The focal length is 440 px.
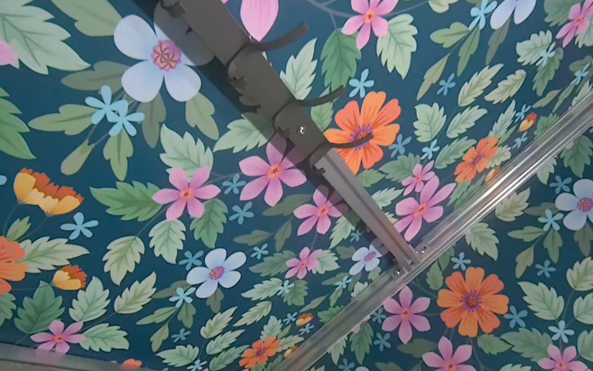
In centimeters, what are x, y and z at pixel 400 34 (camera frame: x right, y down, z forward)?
(11.5, -15.0, 51.5)

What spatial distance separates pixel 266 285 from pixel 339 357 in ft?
0.885

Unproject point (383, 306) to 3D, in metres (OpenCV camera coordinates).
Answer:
(0.173, 0.230, 0.845)

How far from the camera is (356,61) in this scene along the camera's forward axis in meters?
0.508

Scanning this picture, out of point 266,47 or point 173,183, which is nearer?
point 266,47

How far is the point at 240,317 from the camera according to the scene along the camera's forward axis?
699mm

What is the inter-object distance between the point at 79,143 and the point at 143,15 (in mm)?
122

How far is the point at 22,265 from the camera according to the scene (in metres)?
0.446

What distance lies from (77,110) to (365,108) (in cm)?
32.0

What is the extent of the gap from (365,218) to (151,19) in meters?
0.383

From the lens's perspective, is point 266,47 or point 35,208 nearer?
point 266,47

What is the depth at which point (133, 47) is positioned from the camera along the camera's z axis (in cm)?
39.4

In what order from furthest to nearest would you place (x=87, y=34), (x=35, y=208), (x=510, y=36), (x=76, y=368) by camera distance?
(x=510, y=36) → (x=76, y=368) → (x=35, y=208) → (x=87, y=34)

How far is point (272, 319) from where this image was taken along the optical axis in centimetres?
74.9

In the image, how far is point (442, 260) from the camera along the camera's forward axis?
2.720ft

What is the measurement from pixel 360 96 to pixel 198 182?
0.213 meters

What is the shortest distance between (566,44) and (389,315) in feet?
1.645

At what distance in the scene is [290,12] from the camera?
0.440 m

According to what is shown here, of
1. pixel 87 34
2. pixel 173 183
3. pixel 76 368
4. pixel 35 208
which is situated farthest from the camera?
pixel 76 368

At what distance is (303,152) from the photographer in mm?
496

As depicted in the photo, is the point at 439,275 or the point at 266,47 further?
the point at 439,275

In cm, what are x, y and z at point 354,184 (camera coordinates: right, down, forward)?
(7.6, 0.3, 58.6)

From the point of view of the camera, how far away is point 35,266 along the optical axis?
1.492 ft
